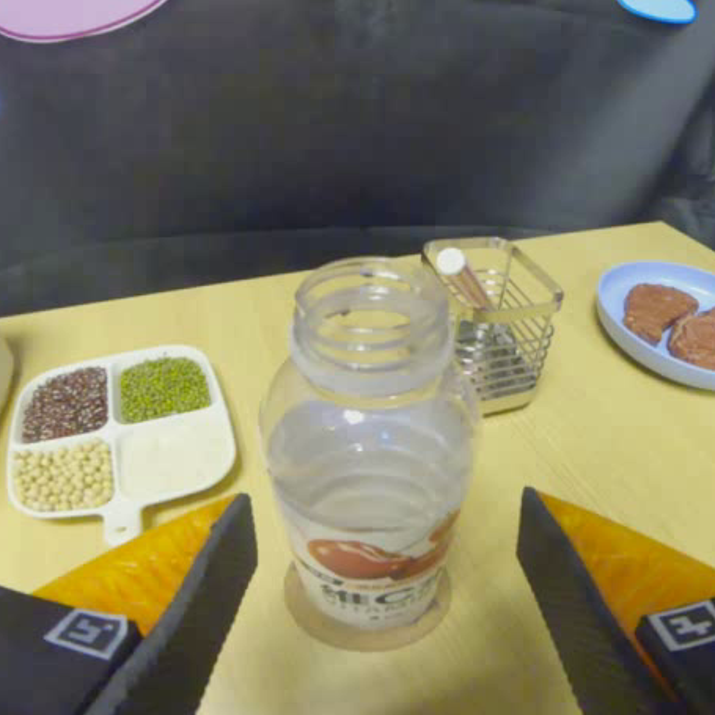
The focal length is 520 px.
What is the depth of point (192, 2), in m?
0.42
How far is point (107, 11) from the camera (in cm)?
38.6
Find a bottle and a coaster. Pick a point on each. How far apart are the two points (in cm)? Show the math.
Bottle: at (366, 415), depth ≈ 12.2 cm
Coaster: at (354, 638), depth ≈ 18.9 cm
Offset in the image plane ≈ 14.5 cm
Depth offset = 18.9 − 12.2 = 6.7 cm
Straight-line distance = √(offset in the image plane² + depth offset²) = √(14.5² + 6.7²) = 16.0 cm
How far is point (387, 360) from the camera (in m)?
0.12
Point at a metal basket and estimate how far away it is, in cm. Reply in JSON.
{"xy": [500, 332], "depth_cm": 31.6}
